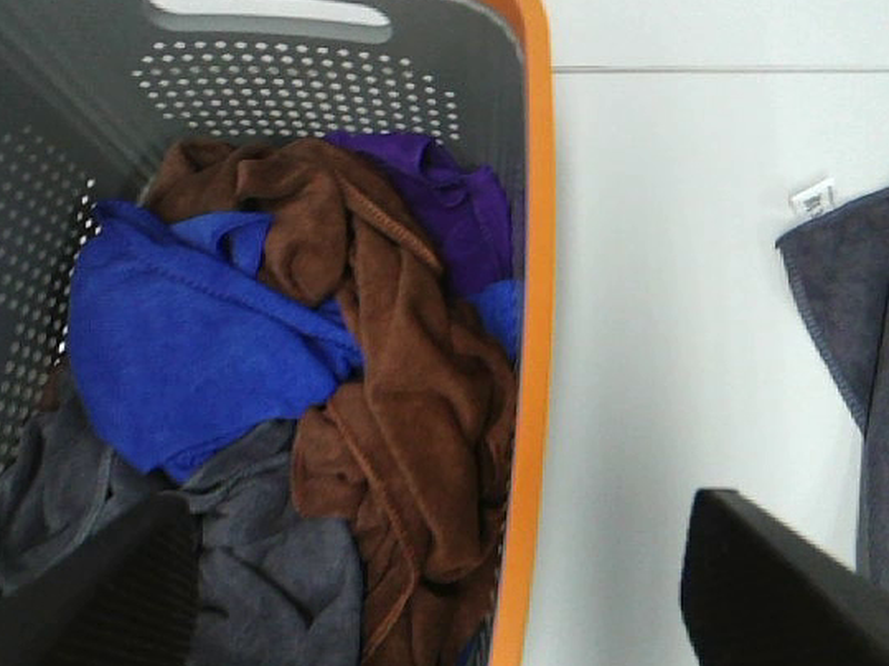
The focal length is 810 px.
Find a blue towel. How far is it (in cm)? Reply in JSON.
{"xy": [188, 355], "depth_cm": 40.7}
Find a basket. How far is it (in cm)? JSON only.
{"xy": [56, 84], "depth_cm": 40.6}
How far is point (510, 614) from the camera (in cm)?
25.3
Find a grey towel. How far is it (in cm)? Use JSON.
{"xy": [878, 269], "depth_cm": 46.4}
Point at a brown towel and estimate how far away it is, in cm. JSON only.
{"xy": [404, 454], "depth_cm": 37.7}
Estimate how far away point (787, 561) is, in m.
0.10
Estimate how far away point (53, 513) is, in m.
0.41
